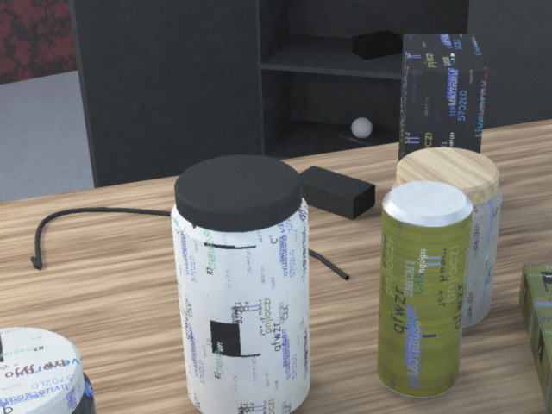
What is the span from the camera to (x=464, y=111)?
0.690 meters

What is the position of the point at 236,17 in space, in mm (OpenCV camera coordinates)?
(-66, -319, 1491)

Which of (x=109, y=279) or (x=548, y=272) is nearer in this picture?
(x=548, y=272)

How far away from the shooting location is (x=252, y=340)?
1.683 ft

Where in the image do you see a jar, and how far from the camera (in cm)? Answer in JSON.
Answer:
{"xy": [243, 284], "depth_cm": 49.4}

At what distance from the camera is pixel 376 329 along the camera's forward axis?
0.636 m

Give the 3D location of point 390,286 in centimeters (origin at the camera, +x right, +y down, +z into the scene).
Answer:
(6.9, 4.8, 53.7)

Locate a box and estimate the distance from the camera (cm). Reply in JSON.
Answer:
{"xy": [336, 192], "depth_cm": 77.8}

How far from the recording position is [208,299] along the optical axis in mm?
504

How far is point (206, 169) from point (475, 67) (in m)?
0.264

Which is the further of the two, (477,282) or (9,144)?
(9,144)

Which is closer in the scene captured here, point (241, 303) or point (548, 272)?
point (241, 303)

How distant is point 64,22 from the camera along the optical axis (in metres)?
3.120

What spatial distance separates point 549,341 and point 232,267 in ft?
0.719

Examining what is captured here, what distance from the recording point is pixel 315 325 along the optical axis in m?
0.642

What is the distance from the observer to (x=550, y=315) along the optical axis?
0.591 meters

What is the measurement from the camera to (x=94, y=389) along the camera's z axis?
586 millimetres

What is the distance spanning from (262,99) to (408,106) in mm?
920

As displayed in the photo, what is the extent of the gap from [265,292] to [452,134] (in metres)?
0.269
